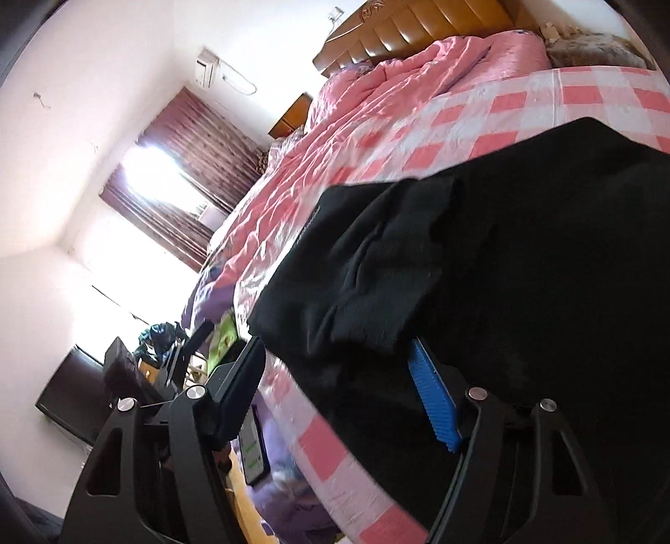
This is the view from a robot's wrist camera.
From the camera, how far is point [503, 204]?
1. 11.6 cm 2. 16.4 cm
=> 2. 16.4 cm
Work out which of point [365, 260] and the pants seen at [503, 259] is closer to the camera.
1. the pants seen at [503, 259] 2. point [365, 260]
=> 1. the pants seen at [503, 259]
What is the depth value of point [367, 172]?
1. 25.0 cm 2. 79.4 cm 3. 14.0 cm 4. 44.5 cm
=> 4. 44.5 cm
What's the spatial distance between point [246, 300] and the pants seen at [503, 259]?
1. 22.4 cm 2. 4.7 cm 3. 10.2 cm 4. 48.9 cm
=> 4. 48.9 cm
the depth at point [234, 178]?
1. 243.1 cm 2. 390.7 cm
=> 2. 390.7 cm
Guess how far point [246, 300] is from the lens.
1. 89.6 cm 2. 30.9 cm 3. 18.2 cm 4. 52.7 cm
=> 4. 52.7 cm
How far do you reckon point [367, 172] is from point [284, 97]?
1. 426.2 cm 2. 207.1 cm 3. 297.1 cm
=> 3. 297.1 cm
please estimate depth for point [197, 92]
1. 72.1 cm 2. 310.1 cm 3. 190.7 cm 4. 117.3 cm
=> 2. 310.1 cm
